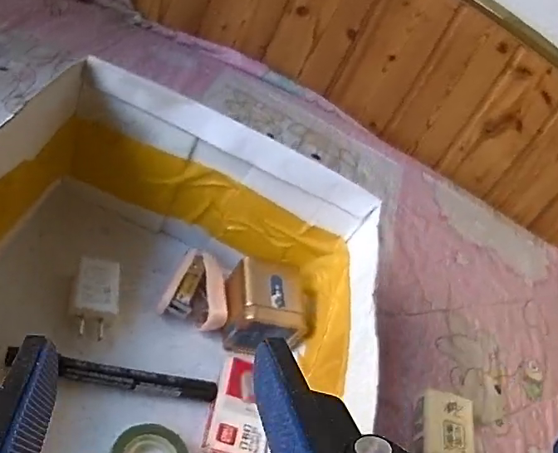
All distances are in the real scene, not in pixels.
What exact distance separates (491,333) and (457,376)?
90mm

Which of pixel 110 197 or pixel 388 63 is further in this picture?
pixel 388 63

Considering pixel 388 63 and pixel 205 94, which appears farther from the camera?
pixel 388 63

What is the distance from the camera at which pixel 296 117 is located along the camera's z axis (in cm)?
60.5

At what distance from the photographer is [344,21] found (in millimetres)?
583

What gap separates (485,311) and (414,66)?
0.979 ft

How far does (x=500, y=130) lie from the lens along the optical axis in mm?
630

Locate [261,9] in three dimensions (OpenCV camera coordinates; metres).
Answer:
(-0.011, -0.264, 0.591)

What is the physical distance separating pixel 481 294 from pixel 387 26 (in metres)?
0.324

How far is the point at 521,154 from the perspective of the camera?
645 mm

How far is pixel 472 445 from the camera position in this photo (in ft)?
1.194

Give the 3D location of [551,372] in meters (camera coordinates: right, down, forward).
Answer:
(0.325, 0.163, 0.518)

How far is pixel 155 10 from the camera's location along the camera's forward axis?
24.01 inches

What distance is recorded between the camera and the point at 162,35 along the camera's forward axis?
60.9 cm

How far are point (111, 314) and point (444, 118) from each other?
502mm

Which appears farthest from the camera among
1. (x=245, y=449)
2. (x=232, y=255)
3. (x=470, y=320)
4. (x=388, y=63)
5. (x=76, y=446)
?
(x=388, y=63)

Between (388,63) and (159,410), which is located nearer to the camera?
(159,410)

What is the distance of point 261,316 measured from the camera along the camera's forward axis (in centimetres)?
33.0

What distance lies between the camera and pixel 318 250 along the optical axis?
0.375 metres

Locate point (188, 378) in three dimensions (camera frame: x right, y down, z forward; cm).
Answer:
(-5.5, 9.7, 31.4)

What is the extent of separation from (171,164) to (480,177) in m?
0.491

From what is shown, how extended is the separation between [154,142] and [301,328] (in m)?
0.160

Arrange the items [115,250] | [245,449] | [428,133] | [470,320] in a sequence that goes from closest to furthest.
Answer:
[245,449] < [115,250] < [470,320] < [428,133]
